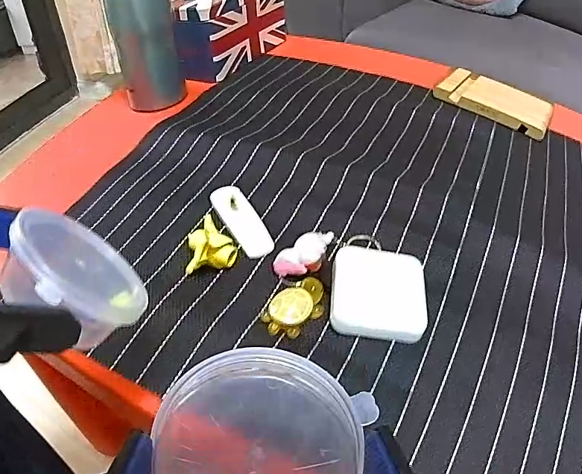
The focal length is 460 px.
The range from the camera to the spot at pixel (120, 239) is 12.9 in.
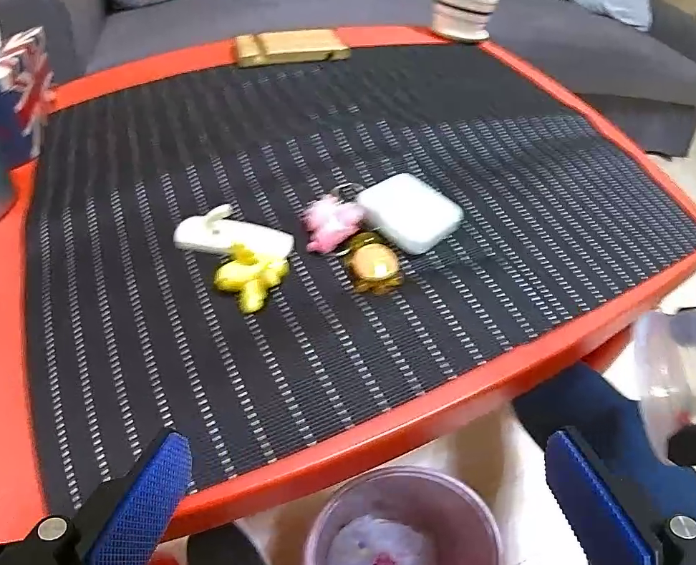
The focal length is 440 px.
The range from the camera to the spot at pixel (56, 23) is 19.1 in.
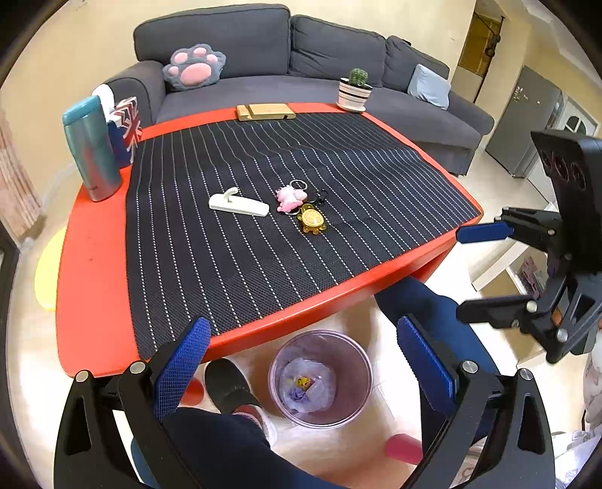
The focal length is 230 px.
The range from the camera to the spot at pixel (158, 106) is 22.8 in.
